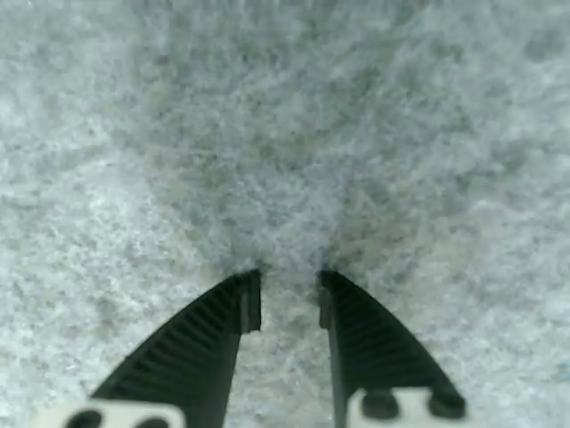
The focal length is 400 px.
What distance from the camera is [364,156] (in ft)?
0.414

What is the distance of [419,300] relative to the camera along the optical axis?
0.146m

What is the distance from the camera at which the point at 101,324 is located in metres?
0.159

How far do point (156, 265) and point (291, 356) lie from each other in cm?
6.4

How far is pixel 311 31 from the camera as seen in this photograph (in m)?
0.111

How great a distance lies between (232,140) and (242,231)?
32 mm

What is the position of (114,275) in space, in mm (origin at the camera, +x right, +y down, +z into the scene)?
(-59, 24, 148)

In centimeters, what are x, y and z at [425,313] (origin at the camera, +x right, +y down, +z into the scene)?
(5.4, 3.7, 14.9)

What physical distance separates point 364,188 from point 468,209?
3.4 centimetres

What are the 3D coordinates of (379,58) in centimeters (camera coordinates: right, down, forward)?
(2.8, -4.2, 11.3)

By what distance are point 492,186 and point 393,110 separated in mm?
40

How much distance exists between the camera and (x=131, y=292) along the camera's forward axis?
0.151m

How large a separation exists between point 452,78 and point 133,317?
137 mm

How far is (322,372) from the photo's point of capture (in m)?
0.165

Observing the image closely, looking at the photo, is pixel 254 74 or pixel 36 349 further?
pixel 36 349

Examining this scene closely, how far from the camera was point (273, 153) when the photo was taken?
0.127m

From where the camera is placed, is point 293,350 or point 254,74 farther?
point 293,350

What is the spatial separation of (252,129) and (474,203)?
2.92 inches

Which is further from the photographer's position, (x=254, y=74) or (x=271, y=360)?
(x=271, y=360)

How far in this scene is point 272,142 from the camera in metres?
0.125

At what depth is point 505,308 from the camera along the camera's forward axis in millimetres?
145
